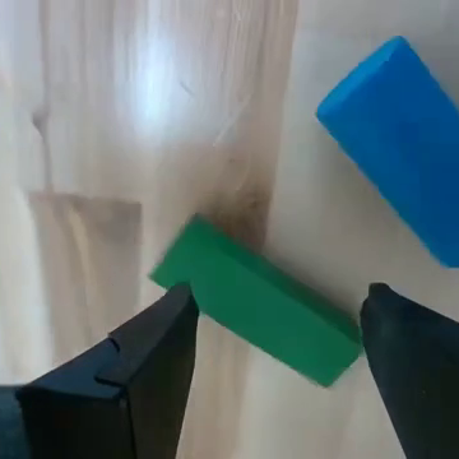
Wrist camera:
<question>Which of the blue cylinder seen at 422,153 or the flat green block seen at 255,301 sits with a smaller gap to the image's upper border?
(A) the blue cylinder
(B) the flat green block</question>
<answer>(A) the blue cylinder</answer>
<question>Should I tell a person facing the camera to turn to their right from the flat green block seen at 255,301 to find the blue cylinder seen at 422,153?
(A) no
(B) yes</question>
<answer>(A) no</answer>
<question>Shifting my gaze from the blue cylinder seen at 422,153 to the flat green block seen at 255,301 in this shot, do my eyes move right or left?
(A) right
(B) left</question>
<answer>(B) left</answer>
